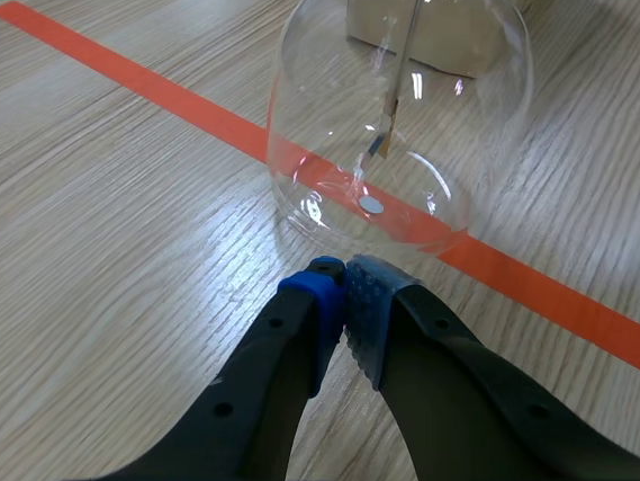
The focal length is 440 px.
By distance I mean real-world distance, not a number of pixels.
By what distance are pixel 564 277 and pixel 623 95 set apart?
0.15 m

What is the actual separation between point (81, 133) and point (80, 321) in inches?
4.35

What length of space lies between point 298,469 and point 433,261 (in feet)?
0.32

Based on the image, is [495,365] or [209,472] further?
[495,365]

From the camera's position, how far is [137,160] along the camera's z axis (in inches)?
8.49

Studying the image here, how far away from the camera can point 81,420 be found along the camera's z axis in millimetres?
143

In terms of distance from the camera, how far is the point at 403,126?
0.24 metres

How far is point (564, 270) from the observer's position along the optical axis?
18.9cm

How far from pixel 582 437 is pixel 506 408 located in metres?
0.01

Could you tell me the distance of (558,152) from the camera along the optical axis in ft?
0.77

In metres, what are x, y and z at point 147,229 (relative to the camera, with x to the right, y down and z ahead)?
(-0.075, -0.005, 0.191)

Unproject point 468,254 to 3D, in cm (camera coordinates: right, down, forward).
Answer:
(6.4, 0.6, 19.2)

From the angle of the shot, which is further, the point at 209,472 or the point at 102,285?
the point at 102,285

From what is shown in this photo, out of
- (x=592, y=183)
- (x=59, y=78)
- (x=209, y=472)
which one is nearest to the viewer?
(x=209, y=472)

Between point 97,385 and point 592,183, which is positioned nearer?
point 97,385

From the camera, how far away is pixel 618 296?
183mm

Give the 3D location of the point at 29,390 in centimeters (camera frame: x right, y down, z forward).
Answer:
(-10.0, 5.2, 14.7)

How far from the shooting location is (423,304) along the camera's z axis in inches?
4.55

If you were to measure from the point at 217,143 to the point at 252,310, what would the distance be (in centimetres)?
9.8

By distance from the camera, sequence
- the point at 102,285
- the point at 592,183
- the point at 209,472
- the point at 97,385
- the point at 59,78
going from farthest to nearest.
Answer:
1. the point at 59,78
2. the point at 592,183
3. the point at 102,285
4. the point at 97,385
5. the point at 209,472

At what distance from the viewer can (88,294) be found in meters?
0.17

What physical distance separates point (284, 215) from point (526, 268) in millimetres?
107

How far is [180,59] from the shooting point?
0.27m
